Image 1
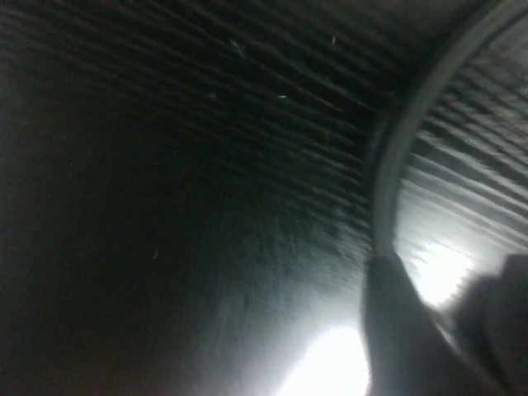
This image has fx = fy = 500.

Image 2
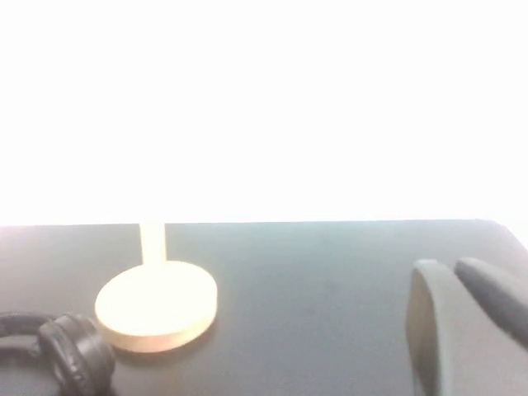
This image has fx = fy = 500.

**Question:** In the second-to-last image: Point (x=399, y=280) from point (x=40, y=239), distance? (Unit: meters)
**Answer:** around 0.174m

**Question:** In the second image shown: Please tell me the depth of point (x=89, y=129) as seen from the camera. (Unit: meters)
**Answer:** around 0.655m

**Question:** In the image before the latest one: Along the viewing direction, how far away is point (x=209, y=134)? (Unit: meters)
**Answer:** around 0.205m

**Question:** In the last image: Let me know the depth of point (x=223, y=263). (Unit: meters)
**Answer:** around 0.595m

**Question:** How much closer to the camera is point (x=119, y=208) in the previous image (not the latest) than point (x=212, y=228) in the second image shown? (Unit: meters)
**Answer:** 0.453m

